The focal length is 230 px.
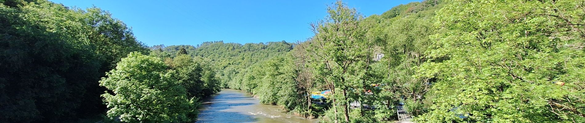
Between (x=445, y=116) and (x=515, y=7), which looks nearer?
(x=515, y=7)

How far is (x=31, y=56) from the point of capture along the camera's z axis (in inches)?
493

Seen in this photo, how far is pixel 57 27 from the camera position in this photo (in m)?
15.6

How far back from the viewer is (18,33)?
38.3ft

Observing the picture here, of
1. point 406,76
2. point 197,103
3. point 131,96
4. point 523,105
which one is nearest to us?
point 523,105

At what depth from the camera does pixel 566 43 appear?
7902mm

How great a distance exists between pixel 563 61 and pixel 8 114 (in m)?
21.9

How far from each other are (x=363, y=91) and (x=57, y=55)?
60.6ft

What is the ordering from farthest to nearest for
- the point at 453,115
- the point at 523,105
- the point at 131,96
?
the point at 131,96
the point at 453,115
the point at 523,105

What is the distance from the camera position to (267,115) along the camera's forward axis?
28281mm

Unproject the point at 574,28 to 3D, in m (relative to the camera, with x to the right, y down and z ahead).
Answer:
(8.09, -0.94, 6.67)

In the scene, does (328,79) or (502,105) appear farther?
(328,79)

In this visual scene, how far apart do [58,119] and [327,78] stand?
18014 mm

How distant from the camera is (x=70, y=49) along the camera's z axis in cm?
1452

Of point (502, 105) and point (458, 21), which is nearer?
point (502, 105)

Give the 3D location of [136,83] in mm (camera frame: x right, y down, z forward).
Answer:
(-8354, 1163, 12477)

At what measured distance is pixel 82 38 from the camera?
20.0 meters

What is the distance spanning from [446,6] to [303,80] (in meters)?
17.6

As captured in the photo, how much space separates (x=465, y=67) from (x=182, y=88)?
53.4 feet

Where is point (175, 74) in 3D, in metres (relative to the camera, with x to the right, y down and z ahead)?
(-12.57, 1.41, 25.05)

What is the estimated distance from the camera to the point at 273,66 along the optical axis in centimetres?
3938

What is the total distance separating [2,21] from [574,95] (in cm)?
2291

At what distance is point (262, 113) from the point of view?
29.5m
